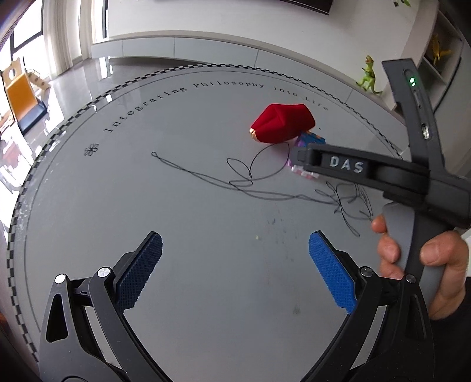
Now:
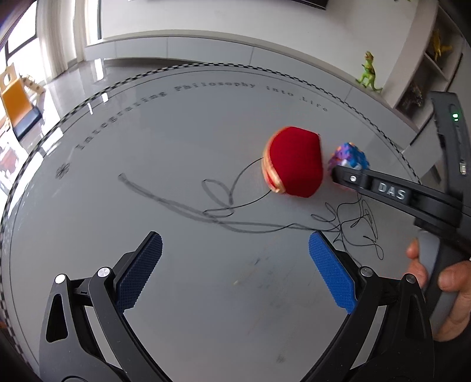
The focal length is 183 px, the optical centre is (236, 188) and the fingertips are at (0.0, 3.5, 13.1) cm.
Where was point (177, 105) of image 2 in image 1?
[191, 101]
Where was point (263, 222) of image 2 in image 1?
[276, 192]
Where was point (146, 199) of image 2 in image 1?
[177, 172]
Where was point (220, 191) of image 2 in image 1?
[241, 166]
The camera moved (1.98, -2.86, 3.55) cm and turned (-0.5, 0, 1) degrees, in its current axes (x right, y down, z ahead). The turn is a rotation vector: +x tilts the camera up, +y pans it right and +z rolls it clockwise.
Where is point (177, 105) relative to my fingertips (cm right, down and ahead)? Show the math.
Match in image 1: (191, 101)
Lens distortion: too large to triangulate
Depth by eye ≈ 24.2 cm
Right of the camera ≈ -8.8 cm
Down from the camera ≈ -12.3 cm
Offset = (right, down, depth) - fingertips = (-8.8, -12.3, 24.2) - (0.0, 3.5, 13.1) = (-8.8, -15.8, 11.1) cm
Between the fingers? no
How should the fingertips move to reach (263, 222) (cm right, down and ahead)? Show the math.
Match in image 1: (276, 192)
Lens distortion: small
Corrected for the turn = (276, 192) rotated by (0.5, 0, -1) degrees = (276, 190)
Disparity in y = 190 - 222 = -32 px
Pixels from centre = 190 - 188 = 2 px
Depth = (focal length × move down - pixels from centre × move ahead) / disparity = (183 × (-2.86) - 2 × 3.55) / (-32) = (-523.38 - 7.1) / (-32) = -530.48 / (-32) = 16.6 cm
Right of the camera = (x - centre x) × depth / focal length = (263 - 236) × 16.6 / 183 = 2.4 cm
Down from the camera = (y - centre y) × depth / focal length = (222 - 188) × 16.6 / 183 = 3.1 cm
Offset = (right, down, depth) - fingertips = (2.4, 3.1, 16.6) - (0.0, 3.5, 13.1) = (2.4, -0.4, 3.5) cm
Between the fingers? no
